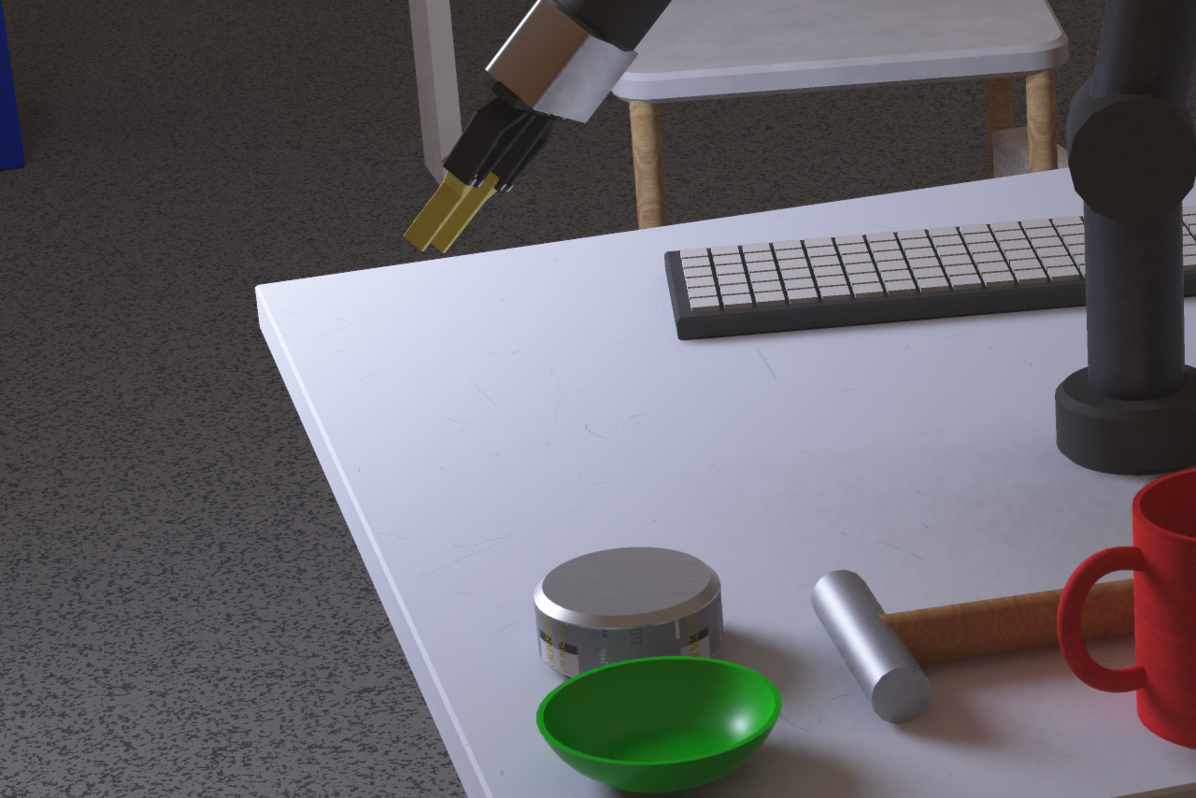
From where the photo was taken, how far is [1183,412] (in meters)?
1.646

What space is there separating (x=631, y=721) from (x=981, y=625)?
0.164 metres

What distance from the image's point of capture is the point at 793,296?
1.907 metres

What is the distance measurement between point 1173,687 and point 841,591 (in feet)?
0.584

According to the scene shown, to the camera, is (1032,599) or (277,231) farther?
(277,231)

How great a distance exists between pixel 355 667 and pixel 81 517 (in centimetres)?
52.6

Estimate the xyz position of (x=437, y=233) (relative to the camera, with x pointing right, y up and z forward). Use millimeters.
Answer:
(-83, 86, 1715)

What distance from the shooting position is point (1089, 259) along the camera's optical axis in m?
1.650

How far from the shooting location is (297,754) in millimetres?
2862

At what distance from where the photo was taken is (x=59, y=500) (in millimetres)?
3475

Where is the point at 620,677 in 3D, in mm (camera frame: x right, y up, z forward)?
(10, -121, 1429)

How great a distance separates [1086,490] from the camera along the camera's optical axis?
164.4 centimetres

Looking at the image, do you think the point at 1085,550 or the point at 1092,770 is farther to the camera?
the point at 1085,550

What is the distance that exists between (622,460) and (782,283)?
0.820 feet

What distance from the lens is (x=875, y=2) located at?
332.8cm

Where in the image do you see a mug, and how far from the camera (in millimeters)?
(1155, 609), 1366 millimeters

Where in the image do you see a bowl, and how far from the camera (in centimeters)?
[660, 721], 142.2 centimeters

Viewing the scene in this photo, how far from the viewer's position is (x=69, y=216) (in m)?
4.464

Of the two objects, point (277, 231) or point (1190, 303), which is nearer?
point (1190, 303)
